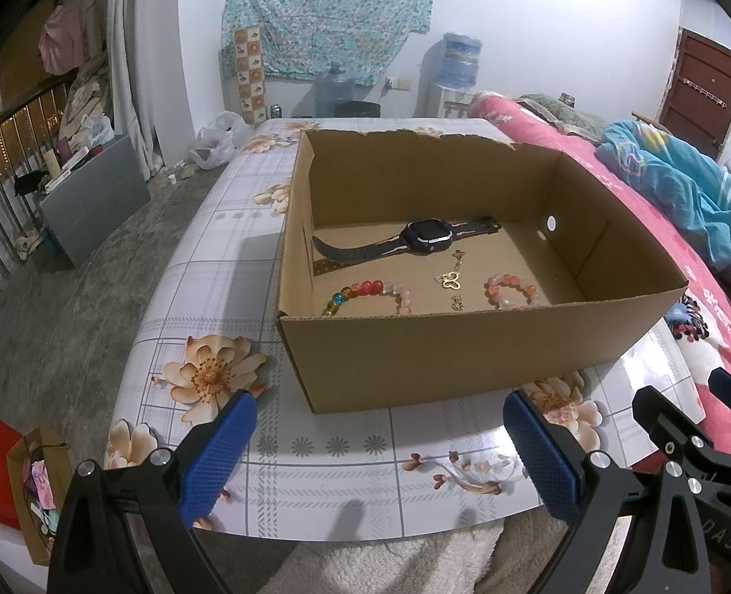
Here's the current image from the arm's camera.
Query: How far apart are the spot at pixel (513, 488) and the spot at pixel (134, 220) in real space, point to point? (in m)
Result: 1.676 metres
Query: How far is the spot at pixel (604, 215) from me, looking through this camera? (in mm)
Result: 240 millimetres
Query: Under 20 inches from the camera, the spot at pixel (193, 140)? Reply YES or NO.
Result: NO
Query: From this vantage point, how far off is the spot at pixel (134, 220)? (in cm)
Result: 116.0 centimetres
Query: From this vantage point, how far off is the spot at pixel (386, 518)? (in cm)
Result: 15.9 centimetres
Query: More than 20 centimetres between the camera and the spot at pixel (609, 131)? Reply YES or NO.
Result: YES
